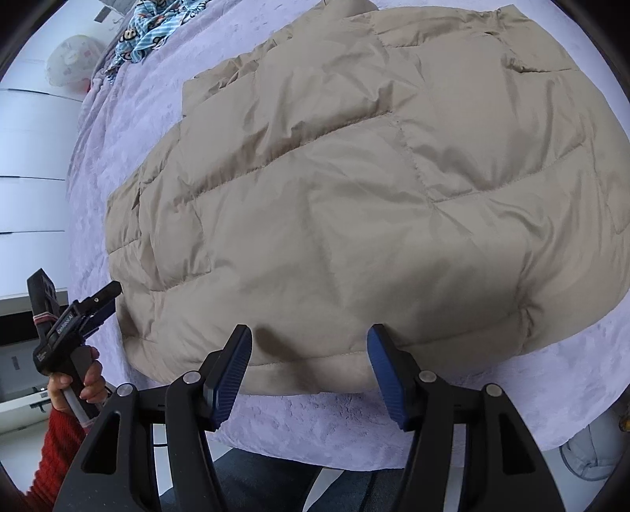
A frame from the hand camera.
Does the spot at column 346, row 62 lie beyond 0.2 m of the camera? Write 1 for yes and 0 for no.

0

How far away does the spot at column 275, row 356 sit from the point where this was shot?

0.144 m

At what distance from the camera does the spot at column 514, row 303 appear?

0.085 m

Which is more close to camera, the spot at column 312, row 359 or the spot at column 492, row 309?

the spot at column 492, row 309

I need the actual distance from the spot at column 514, row 303 to the spot at column 423, row 327, not the on-screen one.

0.050 m

How far away does the spot at column 408, row 139 sit from the point where this was shot?

0.101 m

The spot at column 423, row 327 is how far from the camera?

0.107 m

